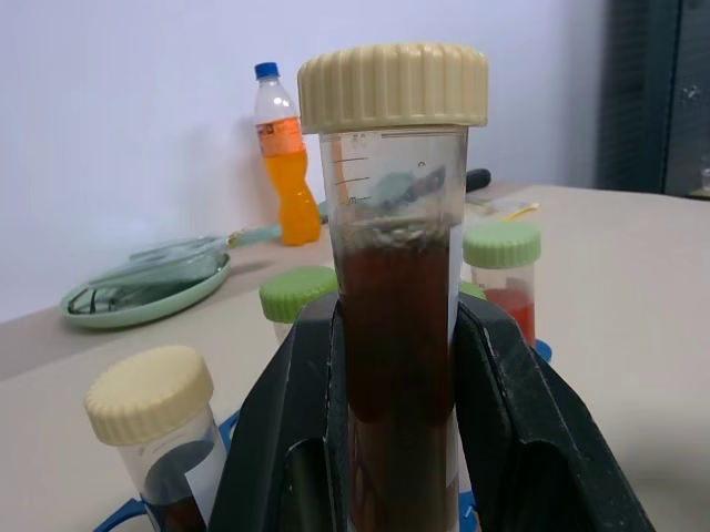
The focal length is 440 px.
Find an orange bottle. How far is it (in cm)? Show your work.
Location: (282, 144)
Opposite edges: (263, 64), (305, 243)
Size in pixels = √((305 - 263)² + (243 - 64)²) = 184 px
Physical size ≈ 24.6 cm
Depth = focal length × physical size / size in pixels = 440 × 24.6 / 184 = 58.8 cm
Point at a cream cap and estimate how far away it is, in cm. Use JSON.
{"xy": [159, 388], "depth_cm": 12.6}
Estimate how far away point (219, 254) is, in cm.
52.0
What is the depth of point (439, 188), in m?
0.07
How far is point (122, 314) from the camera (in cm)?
45.0
